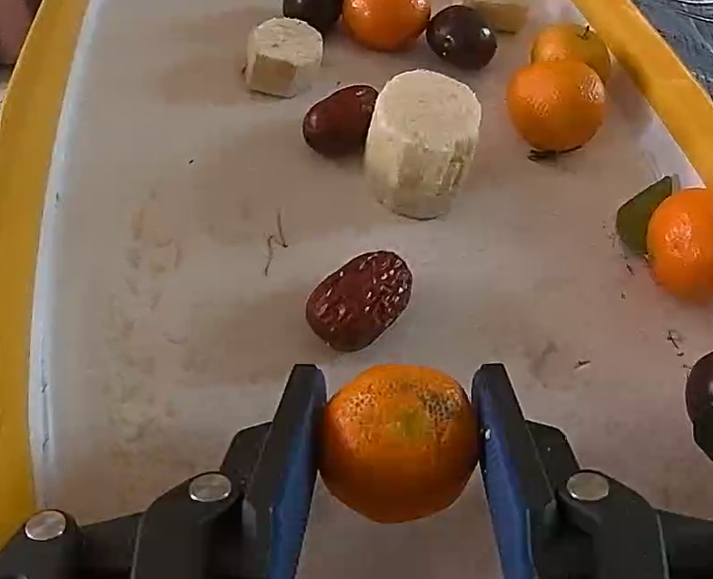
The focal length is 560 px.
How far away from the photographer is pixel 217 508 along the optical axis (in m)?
0.077

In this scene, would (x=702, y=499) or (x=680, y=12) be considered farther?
(x=680, y=12)

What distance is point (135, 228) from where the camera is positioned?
160 millimetres

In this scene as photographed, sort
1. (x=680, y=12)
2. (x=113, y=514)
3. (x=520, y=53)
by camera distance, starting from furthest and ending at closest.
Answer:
(x=680, y=12) > (x=520, y=53) > (x=113, y=514)

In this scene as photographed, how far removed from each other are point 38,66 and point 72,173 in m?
0.038

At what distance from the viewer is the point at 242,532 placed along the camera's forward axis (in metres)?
0.076

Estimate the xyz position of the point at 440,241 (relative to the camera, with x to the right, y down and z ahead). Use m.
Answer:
(0.026, -0.015, 0.171)

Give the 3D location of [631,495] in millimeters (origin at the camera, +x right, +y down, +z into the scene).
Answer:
(41, 32, 73)

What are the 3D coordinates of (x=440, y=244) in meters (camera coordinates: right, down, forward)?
(0.026, -0.014, 0.171)

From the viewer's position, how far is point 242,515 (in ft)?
0.258

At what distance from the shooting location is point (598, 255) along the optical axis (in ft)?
0.574

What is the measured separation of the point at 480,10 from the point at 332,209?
121 millimetres

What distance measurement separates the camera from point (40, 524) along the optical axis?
71 millimetres

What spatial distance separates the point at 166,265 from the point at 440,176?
0.276 ft

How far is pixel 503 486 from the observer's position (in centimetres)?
8.6

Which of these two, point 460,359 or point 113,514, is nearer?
point 113,514

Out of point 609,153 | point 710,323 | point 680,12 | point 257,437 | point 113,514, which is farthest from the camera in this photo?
point 680,12

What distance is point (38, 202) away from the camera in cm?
14.6

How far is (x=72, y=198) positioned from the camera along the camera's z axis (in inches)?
6.35

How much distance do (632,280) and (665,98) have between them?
0.266 ft

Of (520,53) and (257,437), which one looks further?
(520,53)

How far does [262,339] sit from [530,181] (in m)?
0.108

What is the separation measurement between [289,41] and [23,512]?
172mm
